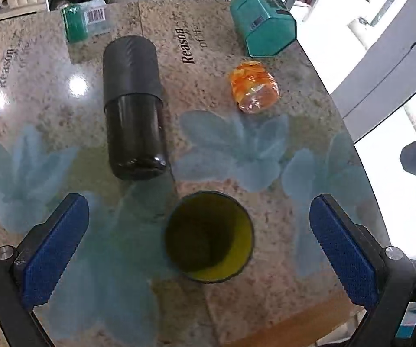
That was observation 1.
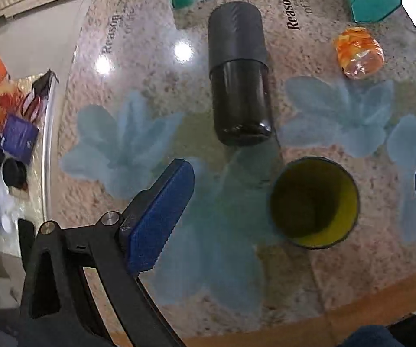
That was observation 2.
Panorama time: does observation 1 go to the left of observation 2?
no

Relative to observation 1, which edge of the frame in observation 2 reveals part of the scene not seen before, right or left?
left

